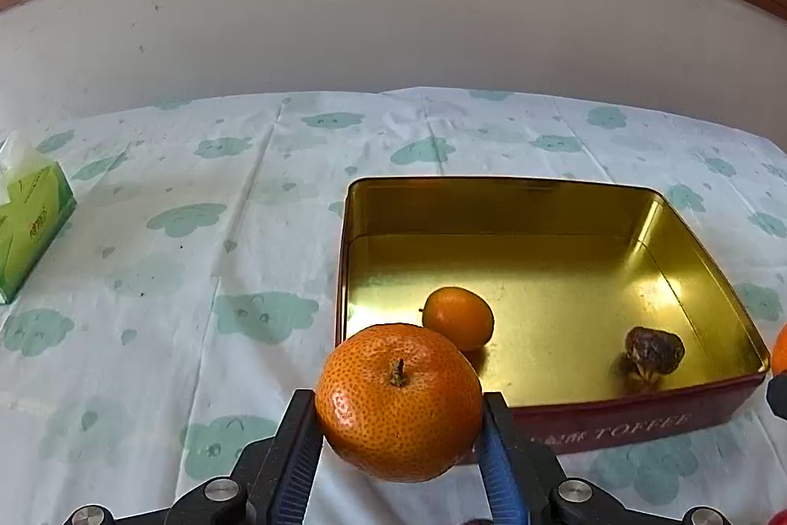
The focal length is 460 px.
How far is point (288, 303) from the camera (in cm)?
28.5
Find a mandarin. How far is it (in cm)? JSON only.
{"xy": [398, 402], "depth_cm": 10.0}
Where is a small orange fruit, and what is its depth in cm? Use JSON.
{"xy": [458, 317], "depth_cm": 24.1}
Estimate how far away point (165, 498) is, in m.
0.187
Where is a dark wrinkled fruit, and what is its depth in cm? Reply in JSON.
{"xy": [653, 351], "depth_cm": 23.2}
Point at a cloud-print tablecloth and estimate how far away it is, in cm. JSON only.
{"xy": [156, 316], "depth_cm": 27.2}
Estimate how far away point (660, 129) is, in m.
0.520
